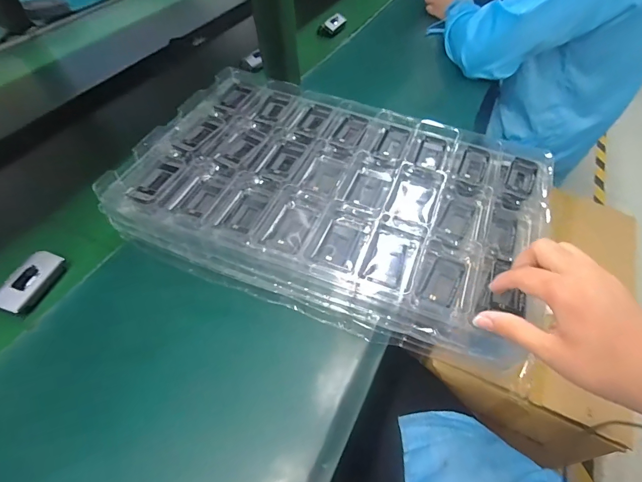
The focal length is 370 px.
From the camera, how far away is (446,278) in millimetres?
402

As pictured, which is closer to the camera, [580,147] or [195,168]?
[195,168]

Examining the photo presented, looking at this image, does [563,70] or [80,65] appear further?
[80,65]

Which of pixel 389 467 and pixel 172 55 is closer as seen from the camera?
pixel 389 467

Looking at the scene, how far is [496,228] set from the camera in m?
0.45

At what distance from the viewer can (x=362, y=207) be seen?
462 mm

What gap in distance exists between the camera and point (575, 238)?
72.7 cm

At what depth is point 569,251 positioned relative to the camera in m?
0.30

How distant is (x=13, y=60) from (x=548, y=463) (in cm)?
141.3

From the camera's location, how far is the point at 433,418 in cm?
51.7

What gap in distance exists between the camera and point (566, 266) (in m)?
0.28

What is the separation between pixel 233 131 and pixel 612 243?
782 mm

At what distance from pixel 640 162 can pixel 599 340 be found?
176.3 centimetres

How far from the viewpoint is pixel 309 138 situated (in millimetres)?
512

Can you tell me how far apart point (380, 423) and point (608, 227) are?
638 millimetres

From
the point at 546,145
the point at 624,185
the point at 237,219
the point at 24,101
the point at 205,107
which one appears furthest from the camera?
the point at 624,185

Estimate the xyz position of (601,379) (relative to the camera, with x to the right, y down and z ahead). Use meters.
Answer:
(0.203, 0.100, 0.247)

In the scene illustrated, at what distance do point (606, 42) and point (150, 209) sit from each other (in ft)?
2.87

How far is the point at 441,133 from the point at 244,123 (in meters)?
0.28

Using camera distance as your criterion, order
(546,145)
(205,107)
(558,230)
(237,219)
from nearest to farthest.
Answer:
(237,219) → (205,107) → (558,230) → (546,145)

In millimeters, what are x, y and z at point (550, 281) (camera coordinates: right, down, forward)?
(182, 32, 275)

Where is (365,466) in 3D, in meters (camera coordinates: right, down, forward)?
(0.065, 0.319, 0.516)

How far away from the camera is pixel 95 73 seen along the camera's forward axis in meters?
1.07
